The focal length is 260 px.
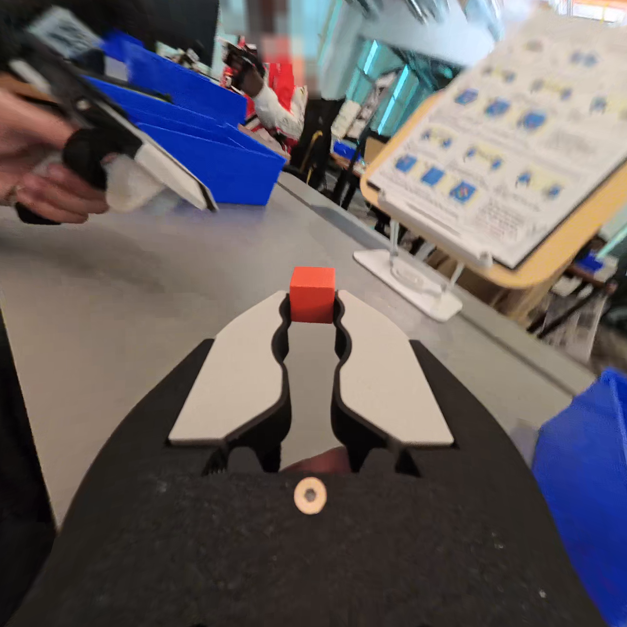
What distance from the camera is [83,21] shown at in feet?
0.635

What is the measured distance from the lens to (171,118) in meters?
0.525

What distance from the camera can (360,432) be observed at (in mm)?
69

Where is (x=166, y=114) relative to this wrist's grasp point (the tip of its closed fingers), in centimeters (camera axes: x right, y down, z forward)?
(-28.8, -38.0, 37.2)

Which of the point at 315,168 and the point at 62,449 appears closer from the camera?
the point at 62,449

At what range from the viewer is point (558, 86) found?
0.402 metres

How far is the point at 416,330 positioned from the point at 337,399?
1.215ft

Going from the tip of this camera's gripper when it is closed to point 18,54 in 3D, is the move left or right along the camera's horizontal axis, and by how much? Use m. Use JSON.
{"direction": "left", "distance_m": 0.196}

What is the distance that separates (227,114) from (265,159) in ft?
1.786

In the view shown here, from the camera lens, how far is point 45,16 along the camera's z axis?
181 millimetres

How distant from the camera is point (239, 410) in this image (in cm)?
6.9

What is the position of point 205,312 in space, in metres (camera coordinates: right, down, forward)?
(-0.111, -0.002, 0.269)

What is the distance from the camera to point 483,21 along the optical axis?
12.208 ft

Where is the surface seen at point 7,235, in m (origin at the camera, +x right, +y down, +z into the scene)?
(-0.287, -0.073, 0.247)

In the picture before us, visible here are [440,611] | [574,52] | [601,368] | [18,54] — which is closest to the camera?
[440,611]

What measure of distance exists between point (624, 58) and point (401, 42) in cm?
623.4

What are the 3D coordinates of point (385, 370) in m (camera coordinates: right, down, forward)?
(0.022, 0.018, 0.082)

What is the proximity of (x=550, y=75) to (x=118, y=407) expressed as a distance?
0.703m

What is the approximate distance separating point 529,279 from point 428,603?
43.8cm

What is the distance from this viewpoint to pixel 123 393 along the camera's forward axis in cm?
18.1

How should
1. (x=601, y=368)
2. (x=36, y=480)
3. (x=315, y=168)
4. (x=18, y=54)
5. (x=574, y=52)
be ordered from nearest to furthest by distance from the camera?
(x=18, y=54) < (x=36, y=480) < (x=574, y=52) < (x=315, y=168) < (x=601, y=368)

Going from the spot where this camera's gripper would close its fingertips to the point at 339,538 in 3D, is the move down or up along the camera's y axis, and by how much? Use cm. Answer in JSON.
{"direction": "down", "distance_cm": 4.7}

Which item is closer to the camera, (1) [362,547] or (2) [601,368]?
(1) [362,547]

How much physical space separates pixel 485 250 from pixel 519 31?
417 mm

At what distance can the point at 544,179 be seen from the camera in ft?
1.232

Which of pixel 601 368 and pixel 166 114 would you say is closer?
pixel 166 114

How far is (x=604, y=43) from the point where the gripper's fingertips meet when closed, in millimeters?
656
